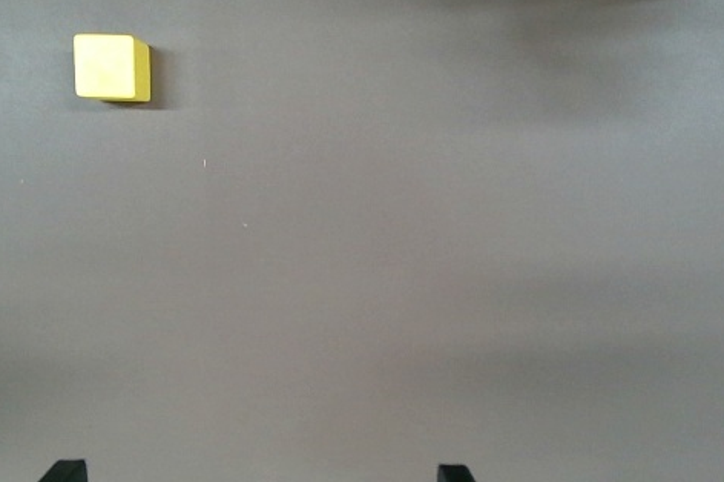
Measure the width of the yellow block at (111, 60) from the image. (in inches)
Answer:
2.4 inches
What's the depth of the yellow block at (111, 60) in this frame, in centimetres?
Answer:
48.4 centimetres
